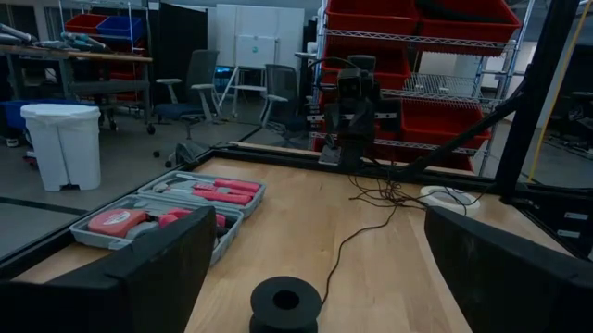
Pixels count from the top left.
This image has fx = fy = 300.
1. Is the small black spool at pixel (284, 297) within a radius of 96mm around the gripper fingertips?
No
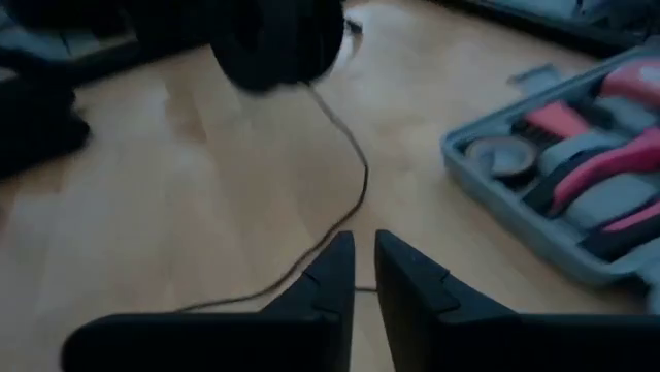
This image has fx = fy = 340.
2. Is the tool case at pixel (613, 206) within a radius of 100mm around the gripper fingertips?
No
